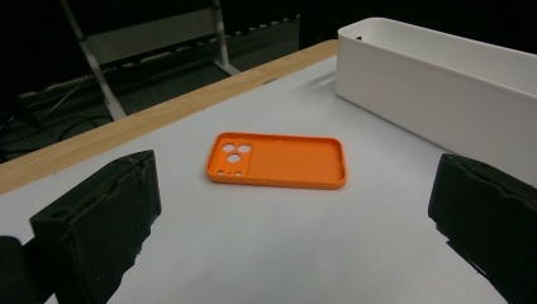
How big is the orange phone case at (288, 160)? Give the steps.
Physical size ≈ 15.5 cm
Edges: (209, 156), (345, 164)
Size in the image = √((345 − 209)² + (164 − 156)²) = 136 px
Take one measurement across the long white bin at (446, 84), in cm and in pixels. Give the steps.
Physical size ≈ 13.6 cm
Edges: (429, 140), (455, 35)
Size in the image = √((455 − 429)² + (140 − 35)²) = 108 px
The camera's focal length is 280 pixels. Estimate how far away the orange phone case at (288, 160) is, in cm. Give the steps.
Depth = focal length × physical size / size in the image = 280 × 15.5 / 136 = 31.9 cm
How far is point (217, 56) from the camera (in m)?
2.02
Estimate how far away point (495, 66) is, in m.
0.32
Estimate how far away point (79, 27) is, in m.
1.28
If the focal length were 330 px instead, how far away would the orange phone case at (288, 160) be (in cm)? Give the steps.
Depth = focal length × physical size / size in the image = 330 × 15.5 / 136 = 37.6 cm
